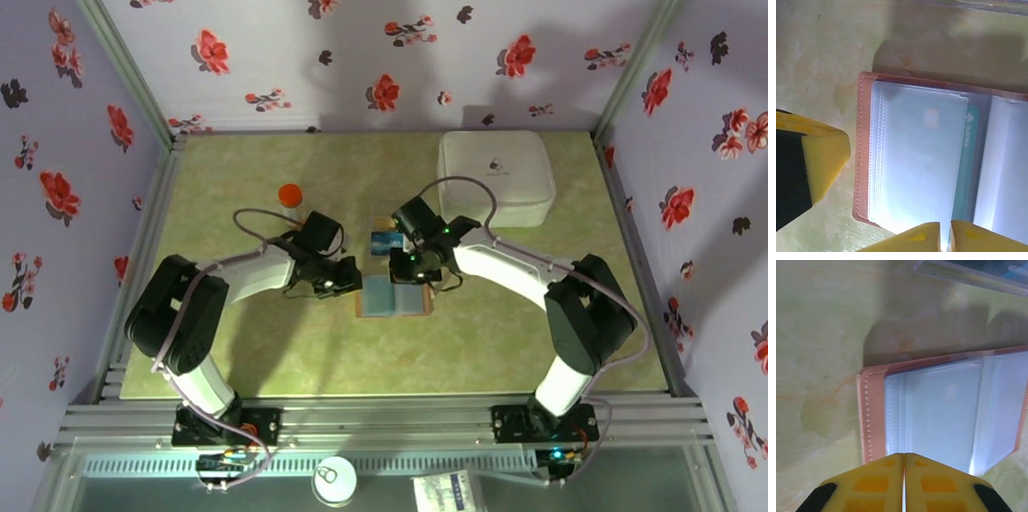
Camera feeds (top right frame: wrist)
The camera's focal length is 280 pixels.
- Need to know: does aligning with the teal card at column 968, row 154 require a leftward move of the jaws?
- no
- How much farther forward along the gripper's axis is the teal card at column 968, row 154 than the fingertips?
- 6.2 cm
